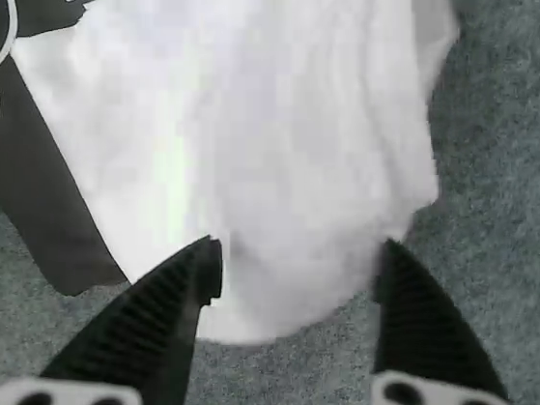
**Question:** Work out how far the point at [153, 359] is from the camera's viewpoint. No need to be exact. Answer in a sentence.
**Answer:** Looking through the camera, the point at [153, 359] is about 9cm away.

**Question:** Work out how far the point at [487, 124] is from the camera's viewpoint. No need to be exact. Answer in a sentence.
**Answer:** Looking through the camera, the point at [487, 124] is about 23cm away.

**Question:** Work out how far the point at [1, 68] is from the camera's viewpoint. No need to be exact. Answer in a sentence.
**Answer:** Looking through the camera, the point at [1, 68] is about 19cm away.

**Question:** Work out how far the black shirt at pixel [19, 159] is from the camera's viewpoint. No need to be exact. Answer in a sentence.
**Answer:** Looking through the camera, the black shirt at pixel [19, 159] is about 20cm away.

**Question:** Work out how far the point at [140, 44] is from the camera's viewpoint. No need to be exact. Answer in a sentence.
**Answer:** Looking through the camera, the point at [140, 44] is about 18cm away.

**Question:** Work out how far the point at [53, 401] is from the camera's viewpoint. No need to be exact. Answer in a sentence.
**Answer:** Looking through the camera, the point at [53, 401] is about 7cm away.

